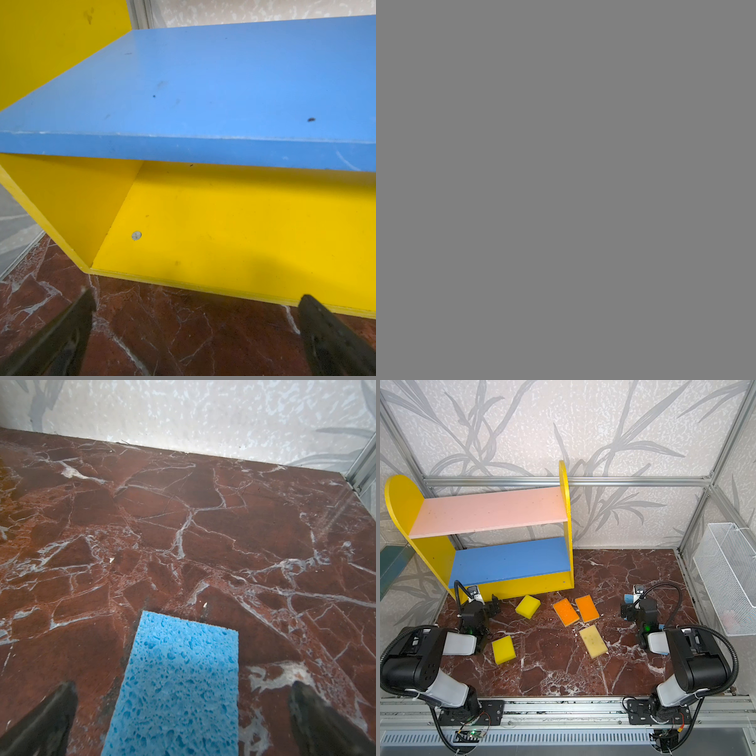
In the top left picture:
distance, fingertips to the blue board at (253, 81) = 4.3 inches
